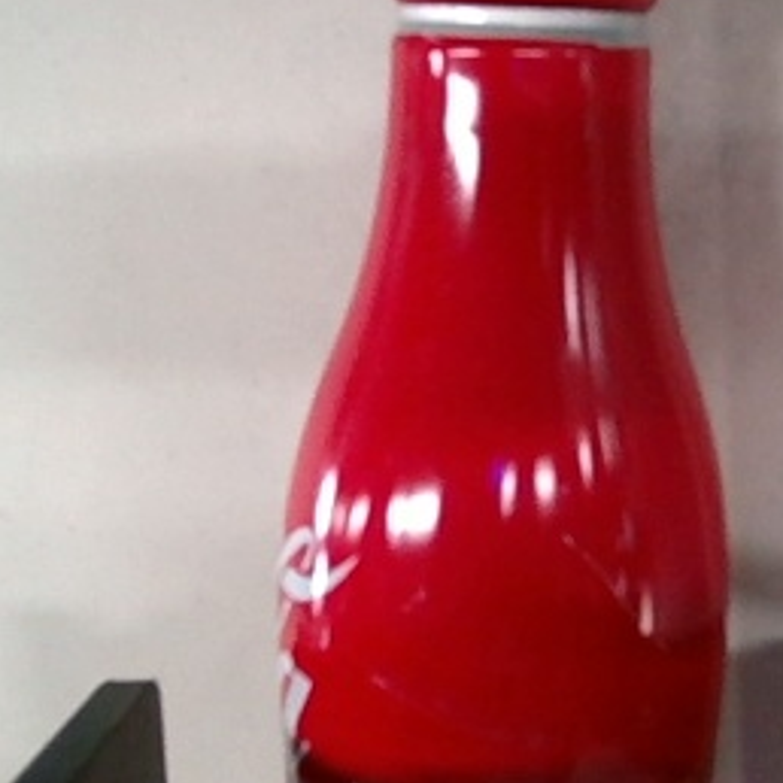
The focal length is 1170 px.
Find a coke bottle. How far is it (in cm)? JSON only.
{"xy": [508, 544], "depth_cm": 12.4}
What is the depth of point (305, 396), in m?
0.175
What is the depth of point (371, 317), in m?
0.132
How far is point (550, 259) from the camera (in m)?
0.126
